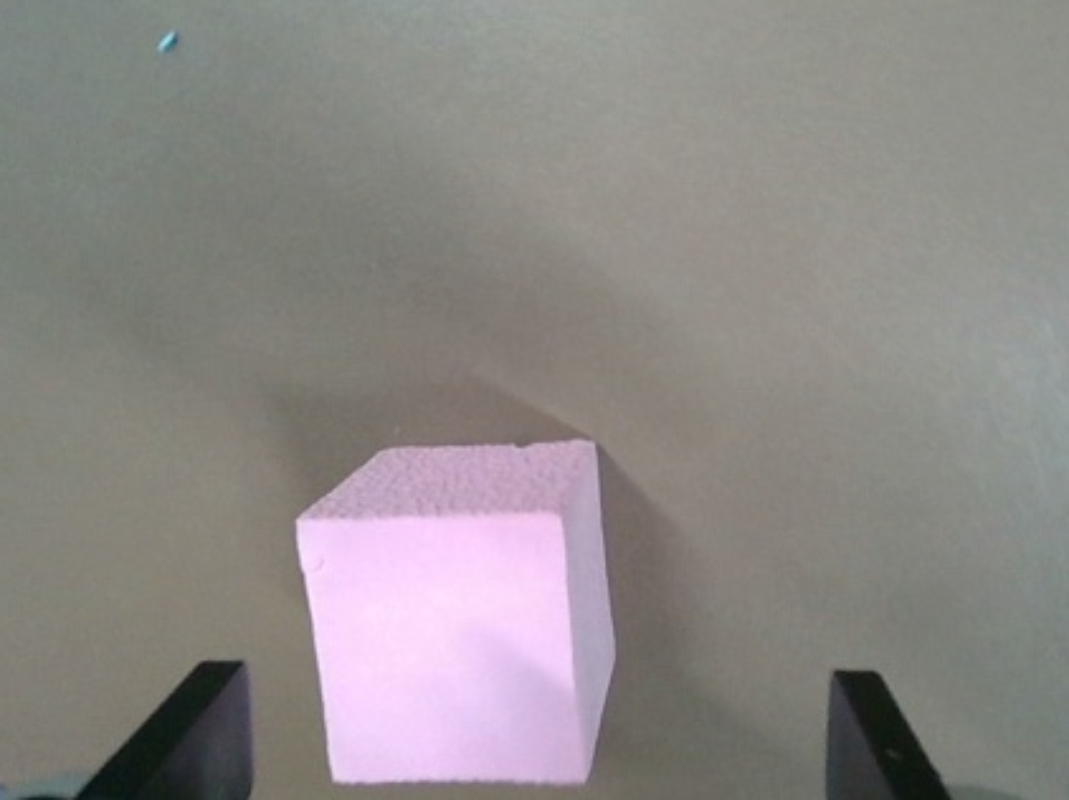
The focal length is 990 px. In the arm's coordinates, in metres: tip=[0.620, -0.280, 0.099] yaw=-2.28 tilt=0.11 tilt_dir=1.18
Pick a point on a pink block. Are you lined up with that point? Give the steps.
Pink block: at (452, 558)
Going straight down, the gripper lands at: (579, 606)
Gap right in the picture ≈ -0.026 m
Gap up in the picture ≈ 0.012 m
Picture right, in the arm's axes = (cos(yaw), sin(yaw)) = (cos(-2.28), sin(-2.28)) = (-0.651, -0.759)
Picture up, in the arm's axes = (-sin(yaw), cos(yaw)) = (0.759, -0.651)
Move = gap right × picture right + gap up × picture up = -0.026 × (-0.651, -0.759) + 0.012 × (0.759, -0.651) = (0.026, 0.012) m
New position = tip + move = (0.620, -0.280) + (0.026, 0.012) = (0.646, -0.268) m
Length of the move = √(0.026² + 0.012²) = 0.029 m
Lined up (within 0.02 m)? 0.029 ≥ 0.02, so no
